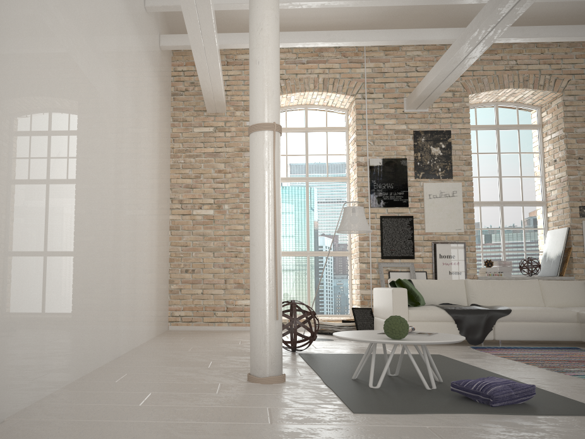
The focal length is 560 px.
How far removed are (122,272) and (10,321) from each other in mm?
2655

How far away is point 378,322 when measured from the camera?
757 cm

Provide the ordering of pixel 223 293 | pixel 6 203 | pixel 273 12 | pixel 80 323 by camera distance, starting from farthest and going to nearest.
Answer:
1. pixel 223 293
2. pixel 273 12
3. pixel 80 323
4. pixel 6 203

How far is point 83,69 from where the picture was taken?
4182 millimetres

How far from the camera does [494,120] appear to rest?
1016 cm

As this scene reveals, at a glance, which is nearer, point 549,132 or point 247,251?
point 247,251

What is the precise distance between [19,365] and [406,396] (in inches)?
92.1

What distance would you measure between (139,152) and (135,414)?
403 centimetres

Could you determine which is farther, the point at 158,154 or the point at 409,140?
the point at 409,140

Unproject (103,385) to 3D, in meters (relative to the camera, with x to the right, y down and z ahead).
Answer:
(-1.31, 1.16, 3.77)

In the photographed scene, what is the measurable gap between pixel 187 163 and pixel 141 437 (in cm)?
682

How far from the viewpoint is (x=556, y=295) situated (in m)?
7.75

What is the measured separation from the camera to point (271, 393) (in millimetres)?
3653

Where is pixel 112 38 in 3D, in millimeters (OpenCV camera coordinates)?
(-1681, -1700, 5114)

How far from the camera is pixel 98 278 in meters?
4.59

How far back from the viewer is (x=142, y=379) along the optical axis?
4043 millimetres

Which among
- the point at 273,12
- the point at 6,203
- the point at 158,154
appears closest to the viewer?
the point at 6,203

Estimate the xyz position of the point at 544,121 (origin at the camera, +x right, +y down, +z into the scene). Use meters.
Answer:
(4.17, -1.63, 10.08)

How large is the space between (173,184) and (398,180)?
3574 mm

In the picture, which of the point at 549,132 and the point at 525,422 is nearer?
the point at 525,422

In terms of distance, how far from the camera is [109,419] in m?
2.82

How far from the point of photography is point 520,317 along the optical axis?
6.94 m

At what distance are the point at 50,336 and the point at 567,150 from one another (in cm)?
854
